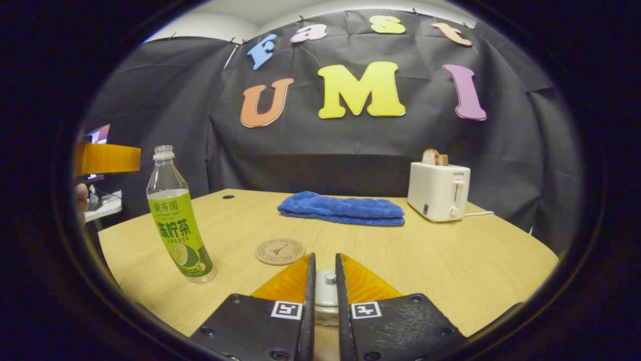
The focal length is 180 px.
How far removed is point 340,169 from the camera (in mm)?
720

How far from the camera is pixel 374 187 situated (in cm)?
68.6

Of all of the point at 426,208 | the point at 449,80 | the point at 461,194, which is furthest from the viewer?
the point at 449,80

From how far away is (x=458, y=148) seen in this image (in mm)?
539

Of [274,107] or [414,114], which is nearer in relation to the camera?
[414,114]

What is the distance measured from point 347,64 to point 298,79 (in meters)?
0.259

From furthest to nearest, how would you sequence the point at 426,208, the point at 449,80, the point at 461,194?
the point at 449,80
the point at 426,208
the point at 461,194

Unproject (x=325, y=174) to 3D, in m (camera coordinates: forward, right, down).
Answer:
(0.738, 0.023, -0.030)

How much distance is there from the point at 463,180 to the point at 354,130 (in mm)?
486

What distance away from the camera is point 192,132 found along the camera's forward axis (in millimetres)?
687

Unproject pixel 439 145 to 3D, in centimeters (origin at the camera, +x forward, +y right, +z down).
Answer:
(57.7, 49.4, -17.2)

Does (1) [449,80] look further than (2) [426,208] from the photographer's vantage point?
Yes

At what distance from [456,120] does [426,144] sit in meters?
0.211

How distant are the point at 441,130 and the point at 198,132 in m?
1.172

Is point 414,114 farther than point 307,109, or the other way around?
point 307,109

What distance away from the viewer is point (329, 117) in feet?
2.297

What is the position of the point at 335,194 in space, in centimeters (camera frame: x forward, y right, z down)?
(73.8, 6.5, 6.9)

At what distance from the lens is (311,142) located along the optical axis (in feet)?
2.393

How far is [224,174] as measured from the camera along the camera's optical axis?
2.626 feet

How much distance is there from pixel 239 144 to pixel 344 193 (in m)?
0.573

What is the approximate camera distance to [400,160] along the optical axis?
0.645 meters

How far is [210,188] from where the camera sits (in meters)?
0.783

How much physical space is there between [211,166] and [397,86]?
100.7cm
